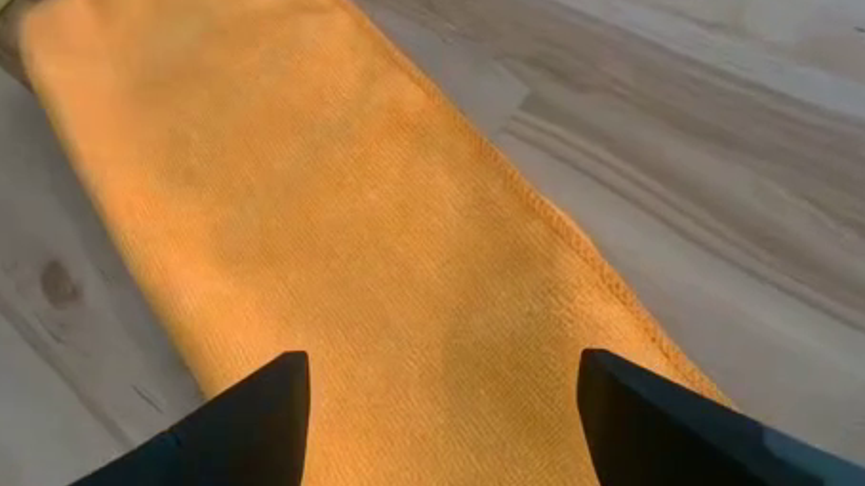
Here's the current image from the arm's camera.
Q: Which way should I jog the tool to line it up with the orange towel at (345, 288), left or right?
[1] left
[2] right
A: [1]
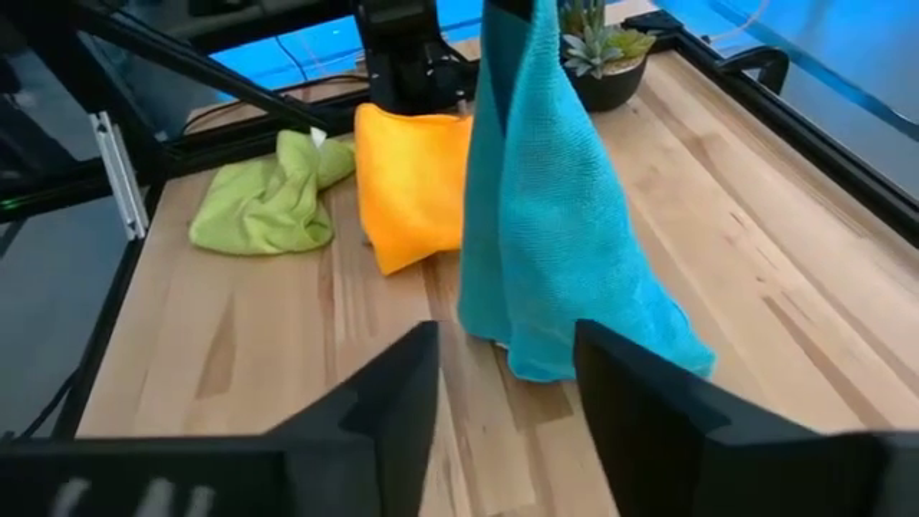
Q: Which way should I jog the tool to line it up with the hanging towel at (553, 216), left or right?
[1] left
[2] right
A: [2]
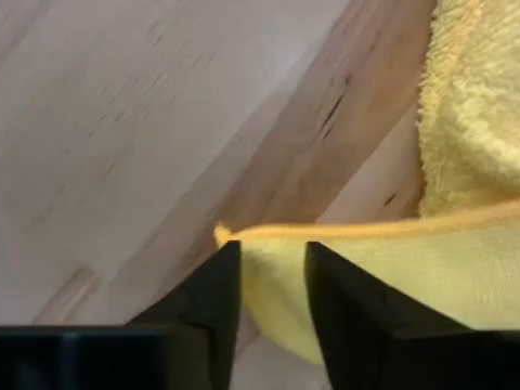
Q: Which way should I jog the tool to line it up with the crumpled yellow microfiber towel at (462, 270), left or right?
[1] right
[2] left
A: [1]
